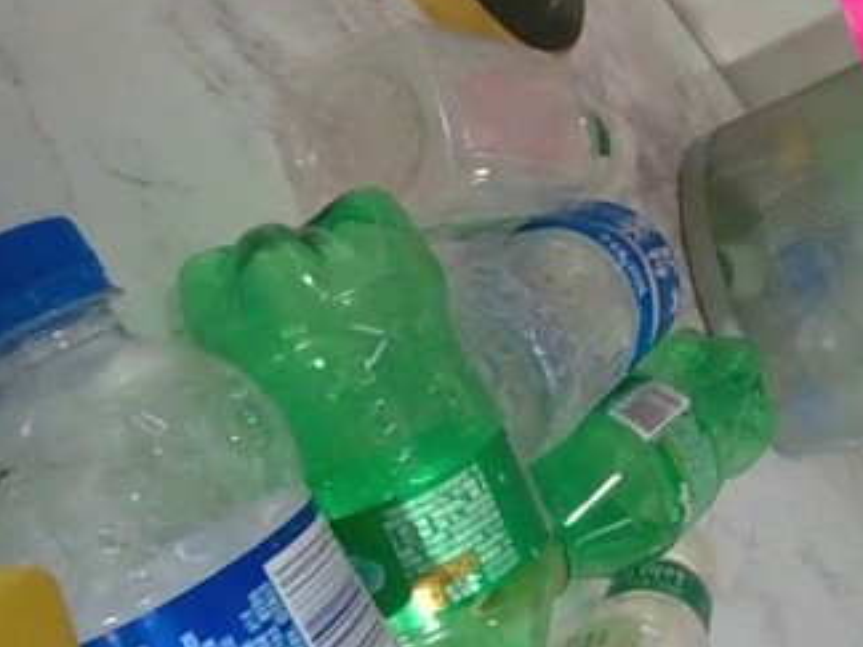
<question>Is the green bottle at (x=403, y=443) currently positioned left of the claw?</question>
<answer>Yes.</answer>
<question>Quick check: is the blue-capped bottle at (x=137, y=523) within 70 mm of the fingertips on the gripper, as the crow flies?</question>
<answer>No.</answer>
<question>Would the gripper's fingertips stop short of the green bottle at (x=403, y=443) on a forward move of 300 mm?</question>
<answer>No.</answer>
